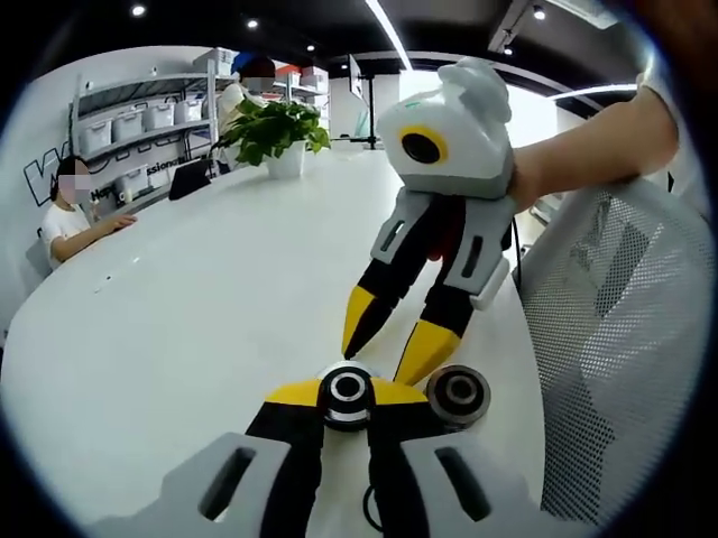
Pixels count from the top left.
Q: How far apart are the table at 192,304 and the metal wheel at 346,387 in real space, point to point in cm?
A: 19.1 cm
Q: Tell me the distance from the viewpoint to the table at 192,304. Use cm.
A: 20.8 cm
Q: Can you see whether pixel 227,336 or pixel 195,442 is farther from the camera?
A: pixel 227,336
